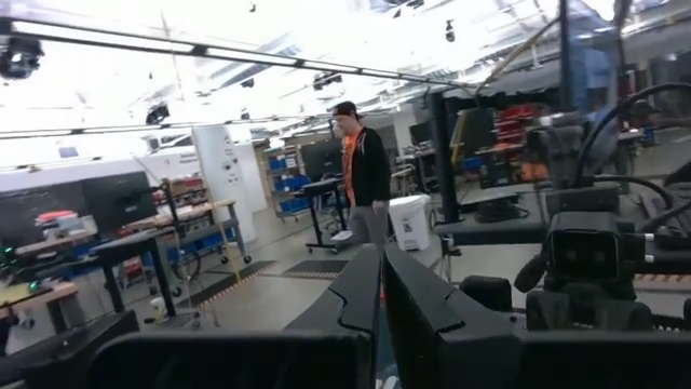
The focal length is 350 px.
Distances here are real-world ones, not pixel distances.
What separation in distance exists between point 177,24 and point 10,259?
211.7 cm

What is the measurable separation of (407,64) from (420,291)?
5574 mm

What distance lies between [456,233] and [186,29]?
2.947 meters

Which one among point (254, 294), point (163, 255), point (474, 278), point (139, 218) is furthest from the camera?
point (254, 294)

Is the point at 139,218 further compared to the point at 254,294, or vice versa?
the point at 254,294

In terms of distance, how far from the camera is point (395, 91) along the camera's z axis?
5390mm

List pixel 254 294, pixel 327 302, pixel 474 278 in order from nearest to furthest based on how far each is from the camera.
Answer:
1. pixel 327 302
2. pixel 474 278
3. pixel 254 294

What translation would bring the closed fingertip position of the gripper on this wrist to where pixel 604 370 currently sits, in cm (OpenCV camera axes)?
(1.6, -0.1, -7.4)

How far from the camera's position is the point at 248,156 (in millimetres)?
5742

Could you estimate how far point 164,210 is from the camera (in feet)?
10.898

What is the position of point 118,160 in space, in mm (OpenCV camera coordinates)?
(-3028, -490, 4556)

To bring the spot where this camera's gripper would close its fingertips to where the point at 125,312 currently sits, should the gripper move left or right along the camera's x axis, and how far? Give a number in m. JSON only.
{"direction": "left", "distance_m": 1.486}

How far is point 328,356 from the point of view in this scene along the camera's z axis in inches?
1.37

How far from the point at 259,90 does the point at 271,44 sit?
1863mm

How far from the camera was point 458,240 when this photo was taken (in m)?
1.054

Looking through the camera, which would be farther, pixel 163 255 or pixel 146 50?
pixel 163 255

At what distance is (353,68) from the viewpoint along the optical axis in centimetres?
483.1

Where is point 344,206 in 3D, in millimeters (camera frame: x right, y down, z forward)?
(-55, 136, 5214)

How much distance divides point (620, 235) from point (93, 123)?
538.0 centimetres

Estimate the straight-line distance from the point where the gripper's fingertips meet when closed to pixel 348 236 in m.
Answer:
4.781

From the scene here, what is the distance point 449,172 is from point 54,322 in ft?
9.722

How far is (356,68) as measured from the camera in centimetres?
487.7

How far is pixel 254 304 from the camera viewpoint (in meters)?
3.511

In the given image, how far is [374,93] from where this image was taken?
17.765ft

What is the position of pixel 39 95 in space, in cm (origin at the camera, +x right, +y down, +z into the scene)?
(-338.1, -111.6, 378.1)

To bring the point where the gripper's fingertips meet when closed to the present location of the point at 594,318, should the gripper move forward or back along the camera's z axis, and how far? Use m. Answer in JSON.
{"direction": "forward", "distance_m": 0.138}

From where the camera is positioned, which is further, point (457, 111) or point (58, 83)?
point (58, 83)
